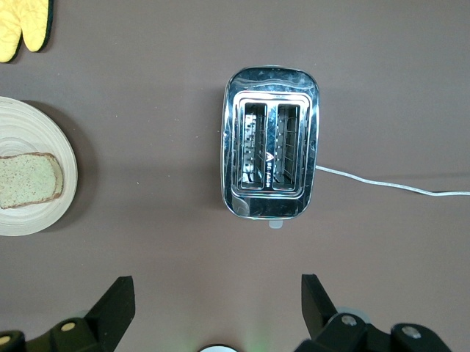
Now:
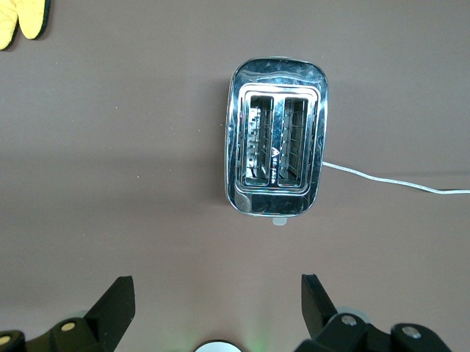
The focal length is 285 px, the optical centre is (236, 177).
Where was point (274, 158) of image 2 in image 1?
[268, 162]
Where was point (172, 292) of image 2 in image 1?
[172, 297]
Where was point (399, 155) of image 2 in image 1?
[392, 158]
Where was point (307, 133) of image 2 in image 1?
[300, 138]
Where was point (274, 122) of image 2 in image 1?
[267, 128]
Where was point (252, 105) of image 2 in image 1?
[247, 112]
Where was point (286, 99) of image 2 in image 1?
[280, 105]
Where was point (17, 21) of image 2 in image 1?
[21, 35]
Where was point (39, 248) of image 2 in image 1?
[41, 254]
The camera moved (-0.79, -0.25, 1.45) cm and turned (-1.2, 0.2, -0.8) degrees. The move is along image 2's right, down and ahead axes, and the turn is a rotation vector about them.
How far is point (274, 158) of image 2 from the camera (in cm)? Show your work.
Match in image 1: (268, 162)
Lens distortion: small
With the camera's turn undone = (268, 162) rotated by (1.2, -0.2, 0.8) degrees = (267, 156)
Disparity in x = 267 - 274 = -7 px, too small to triangulate
Estimated depth ~ 44.4 cm
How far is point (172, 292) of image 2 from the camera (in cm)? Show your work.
Match in image 1: (172, 297)
Lens distortion: small
With the camera's turn undone = (172, 297) rotated by (1.2, -0.2, 0.8) degrees = (170, 289)
Disparity in y = 289 - 292 = -3 px, too small to triangulate
Estimated depth ~ 68.3 cm
